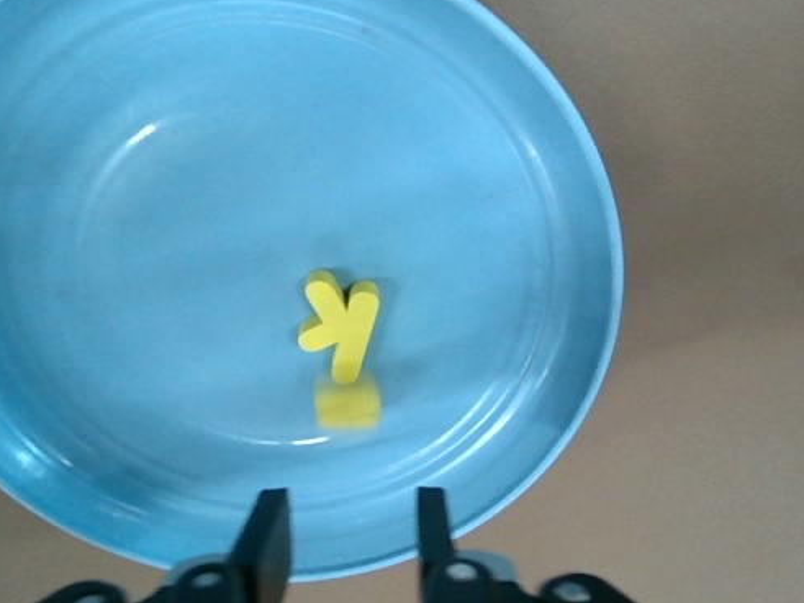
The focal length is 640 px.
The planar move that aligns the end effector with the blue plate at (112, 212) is 2.6 inches left and 3.2 inches up.
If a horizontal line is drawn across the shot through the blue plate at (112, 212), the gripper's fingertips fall below it.
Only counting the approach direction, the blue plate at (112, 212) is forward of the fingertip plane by 0.7 inches.
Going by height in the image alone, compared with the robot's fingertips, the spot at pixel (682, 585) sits lower.
